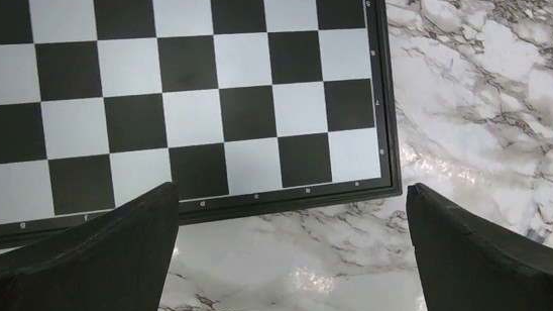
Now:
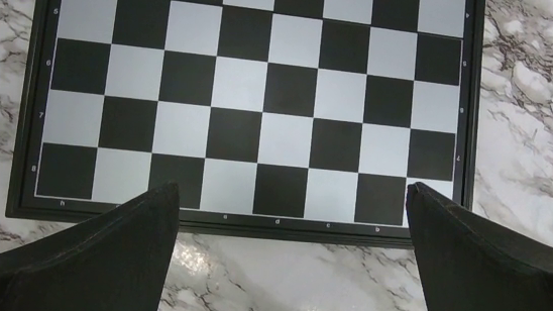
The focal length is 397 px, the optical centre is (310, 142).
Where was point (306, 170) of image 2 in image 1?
[221, 144]
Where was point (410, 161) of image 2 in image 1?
[328, 114]
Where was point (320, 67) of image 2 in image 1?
[215, 33]
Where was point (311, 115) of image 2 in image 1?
[216, 86]
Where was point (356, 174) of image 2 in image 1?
[275, 138]
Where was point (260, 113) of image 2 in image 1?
[160, 94]
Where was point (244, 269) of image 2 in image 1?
[181, 257]
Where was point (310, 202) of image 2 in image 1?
[233, 177]
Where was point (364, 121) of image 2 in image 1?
[274, 82]
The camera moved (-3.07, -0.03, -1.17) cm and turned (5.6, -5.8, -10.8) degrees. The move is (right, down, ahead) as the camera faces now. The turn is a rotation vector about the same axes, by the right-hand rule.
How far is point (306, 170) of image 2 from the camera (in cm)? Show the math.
Same point in image 1: (221, 144)
Lens distortion: small
Corrected for the turn = (221, 144) rotated by (-5.6, 5.8, 10.8) degrees = (260, 170)
Shift in x = 260 - 306 = -46 px
Pixels from centre = 260 - 310 = -50 px
Depth = (focal length * move right - pixels from centre * move ahead) / shift = (397 * (-3.07) - (-50) * (-1.17)) / (-46) = (-1218.79 - 58.5) / (-46) = -1277.29 / (-46) = 27.8 cm
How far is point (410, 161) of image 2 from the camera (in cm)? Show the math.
Same point in image 1: (328, 114)
Lens distortion: small
Corrected for the turn = (328, 114) rotated by (-5.6, 5.8, 10.8) degrees = (370, 160)
Shift in x = 370 - 410 = -40 px
Pixels from centre = 370 - 310 = 60 px
Depth = (focal length * move right - pixels from centre * move ahead) / shift = (397 * (-3.07) - 60 * (-1.17)) / (-40) = (-1218.79 - (-70.2)) / (-40) = -1148.59 / (-40) = 28.7 cm
